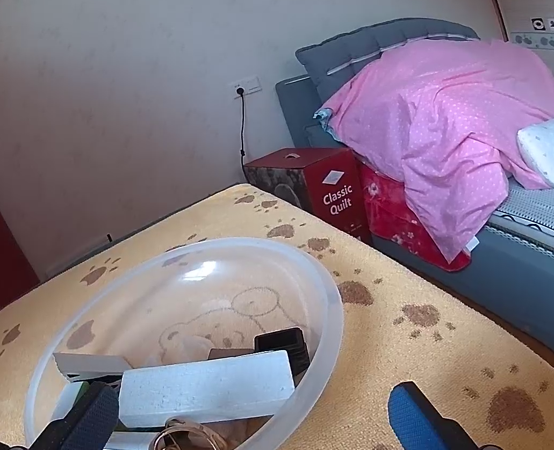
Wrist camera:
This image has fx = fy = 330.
Along the viewing direction, how far away is the spot at pixel [90, 436] (mm)? No need to be exact. 70 millimetres.
What is the distance between the camera and the spot at pixel [98, 446] (mm)? No need to be exact. 72 millimetres.
From the spot at pixel [239, 386], how far is the spot at pixel [423, 214] (mm)? No need to be exact. 1107 millimetres.
How much is the distance from the spot at pixel [179, 160] to the spot at pixel [90, 436] (mm)? No need to be exact. 1630 millimetres.
Compared with the spot at pixel [239, 386], is the spot at pixel [179, 160] closer to the camera? Yes or no? No.
Does the spot at pixel [423, 214] or the spot at pixel [302, 144] sit farther from the camera? The spot at pixel [302, 144].
